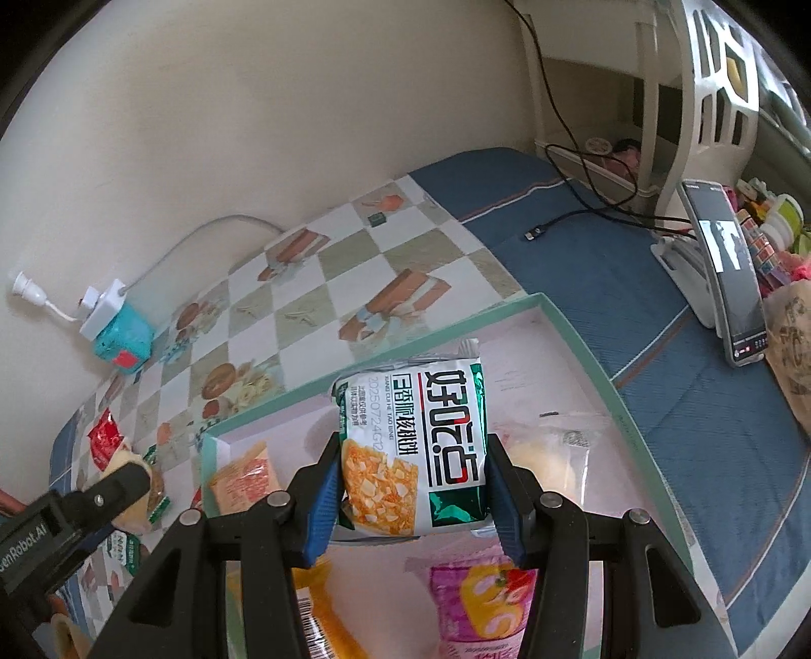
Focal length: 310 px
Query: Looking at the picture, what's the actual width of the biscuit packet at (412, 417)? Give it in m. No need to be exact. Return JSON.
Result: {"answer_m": 0.05}
